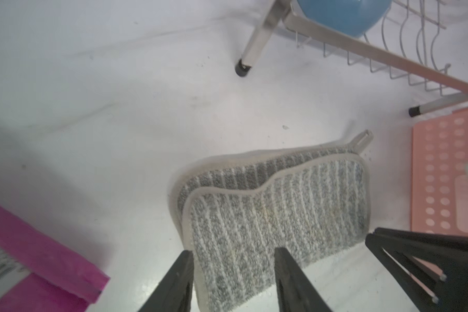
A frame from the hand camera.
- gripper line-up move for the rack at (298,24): right 5.6 cm, then up 11.1 cm
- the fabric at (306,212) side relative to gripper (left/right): right
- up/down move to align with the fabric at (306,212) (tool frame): down 6.1 cm
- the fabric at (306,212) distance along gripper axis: 9.2 cm
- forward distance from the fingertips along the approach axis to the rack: 9.6 cm
